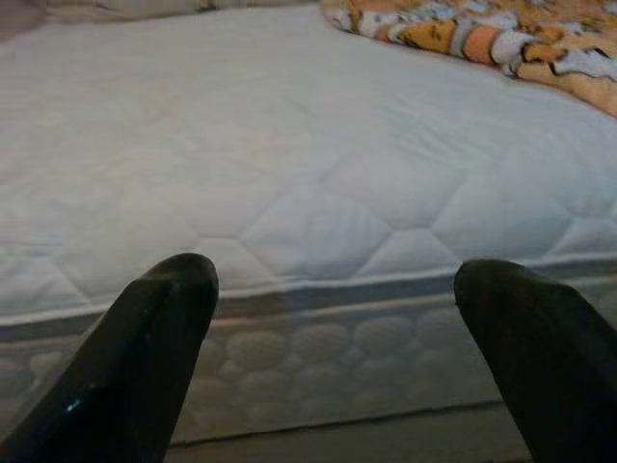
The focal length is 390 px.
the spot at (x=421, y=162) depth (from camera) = 437 mm
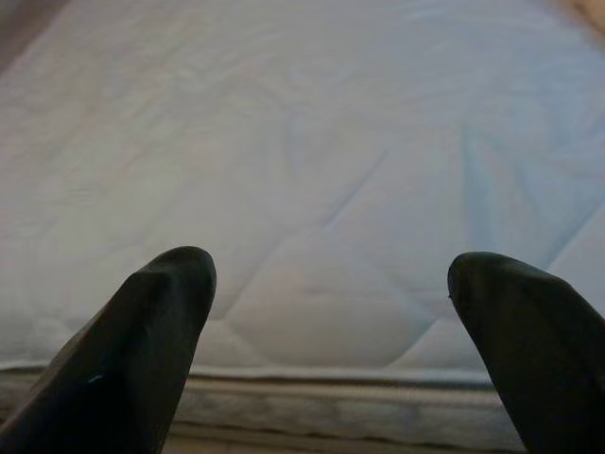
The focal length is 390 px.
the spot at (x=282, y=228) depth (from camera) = 277 mm
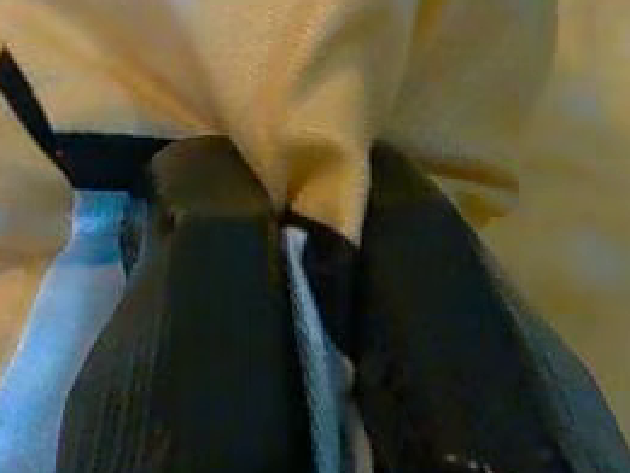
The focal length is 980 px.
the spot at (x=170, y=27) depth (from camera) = 95 mm
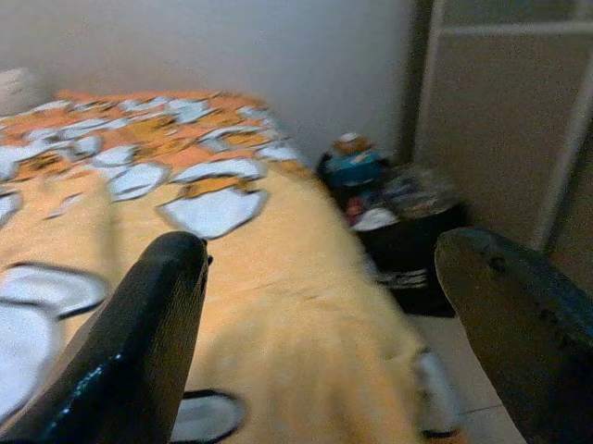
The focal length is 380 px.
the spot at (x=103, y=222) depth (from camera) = 419 mm
